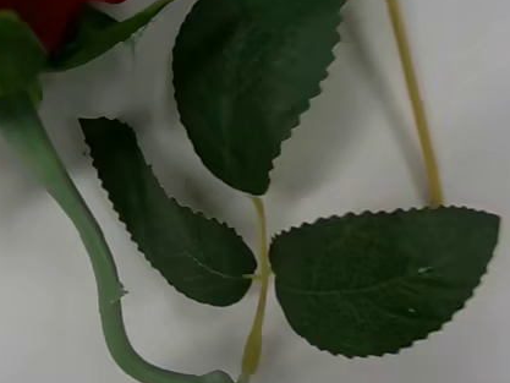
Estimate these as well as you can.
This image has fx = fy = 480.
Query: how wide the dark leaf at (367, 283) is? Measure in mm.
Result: around 42 mm
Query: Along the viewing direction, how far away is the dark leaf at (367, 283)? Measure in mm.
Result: around 96 mm
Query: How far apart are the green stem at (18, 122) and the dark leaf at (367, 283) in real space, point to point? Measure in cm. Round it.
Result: around 7 cm
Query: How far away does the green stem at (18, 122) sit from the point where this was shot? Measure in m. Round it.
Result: around 0.09 m
